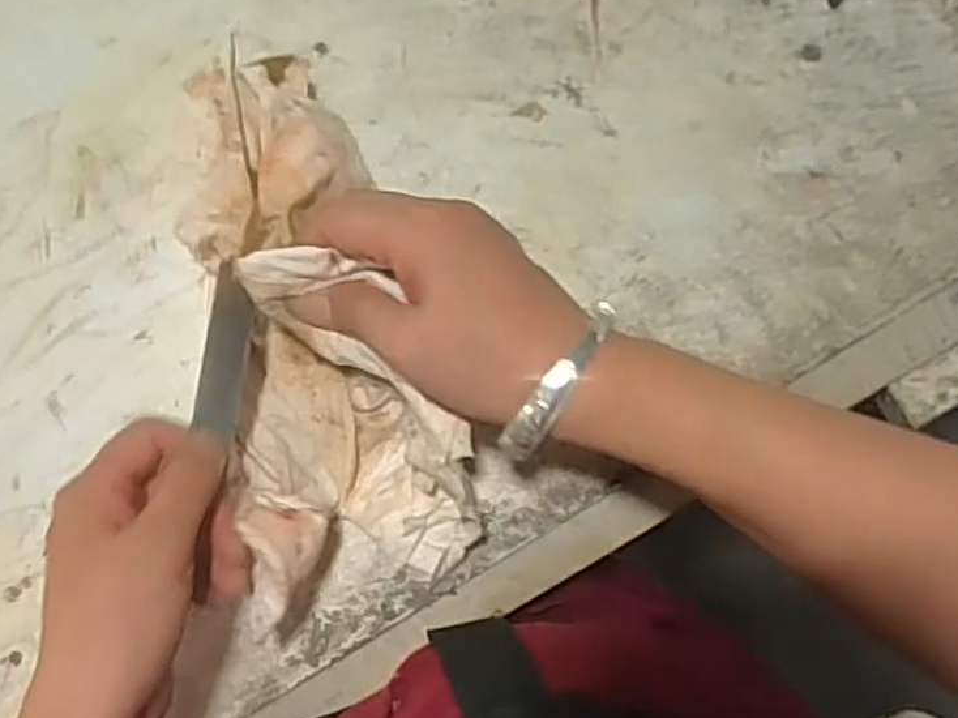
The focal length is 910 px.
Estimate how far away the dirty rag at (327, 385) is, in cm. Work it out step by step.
Endpoints: (277, 55), (369, 566)
Actual size ≈ 21.4 cm
Size in the image = √((369 − 277)² + (566 − 55)²) = 519 px
Depth = focal length × actual size / size in the image = 910 × 21.4 / 519 = 37.5 cm
